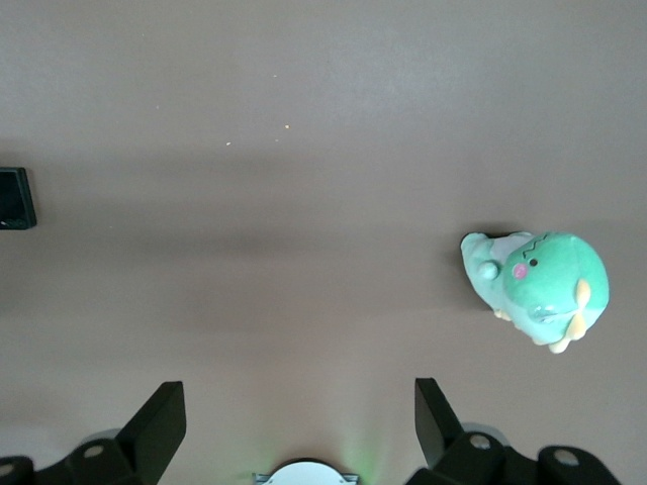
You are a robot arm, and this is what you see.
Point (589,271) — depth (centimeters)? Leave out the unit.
39.3

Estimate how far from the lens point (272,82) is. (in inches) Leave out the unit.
19.3

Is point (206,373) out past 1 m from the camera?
No.

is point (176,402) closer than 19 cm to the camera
Yes.

